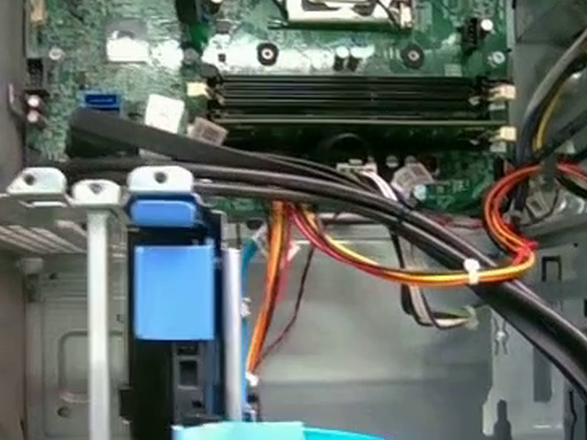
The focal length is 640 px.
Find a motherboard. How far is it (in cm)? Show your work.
Location: (333, 39)
Edge pixels: (28, 63), (507, 63)
Apparent span = 507 - 28 = 479 px
True span ≈ 23.9 cm
Distance from the camera = focal length · true span / apparent span = 640 · 23.9 / 479 = 31.9 cm
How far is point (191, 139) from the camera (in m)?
0.247
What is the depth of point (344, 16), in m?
0.316
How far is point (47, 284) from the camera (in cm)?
32.6
